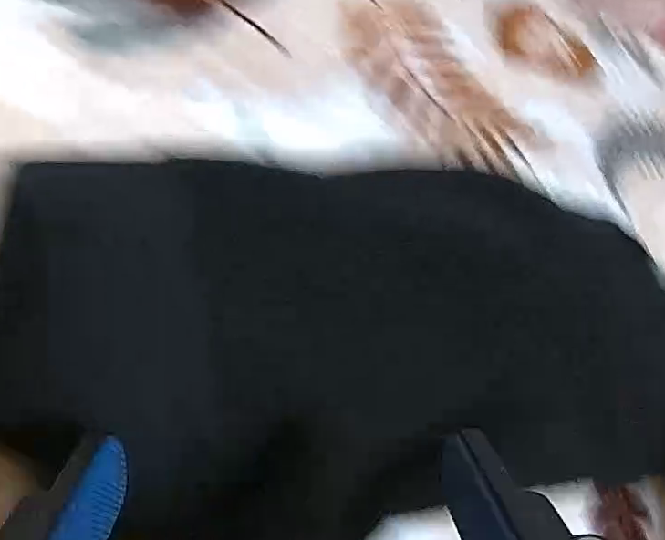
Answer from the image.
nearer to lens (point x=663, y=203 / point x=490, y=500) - Point x=490, y=500
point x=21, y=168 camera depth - 0.173m
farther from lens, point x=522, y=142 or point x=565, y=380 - Point x=522, y=142
